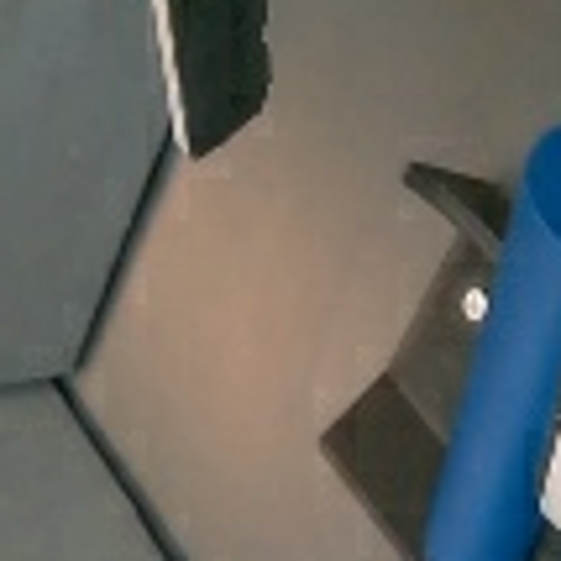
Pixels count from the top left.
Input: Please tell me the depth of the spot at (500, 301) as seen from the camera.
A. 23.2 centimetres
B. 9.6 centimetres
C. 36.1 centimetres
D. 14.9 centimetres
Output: A. 23.2 centimetres
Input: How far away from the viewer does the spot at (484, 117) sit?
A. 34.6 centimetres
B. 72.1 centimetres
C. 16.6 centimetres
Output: A. 34.6 centimetres
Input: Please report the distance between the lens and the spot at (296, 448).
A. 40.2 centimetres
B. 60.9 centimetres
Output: A. 40.2 centimetres
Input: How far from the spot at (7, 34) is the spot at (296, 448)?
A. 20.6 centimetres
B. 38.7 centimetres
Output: A. 20.6 centimetres
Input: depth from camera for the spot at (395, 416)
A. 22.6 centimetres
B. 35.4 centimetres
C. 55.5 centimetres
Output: B. 35.4 centimetres
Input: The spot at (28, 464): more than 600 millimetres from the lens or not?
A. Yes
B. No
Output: B. No
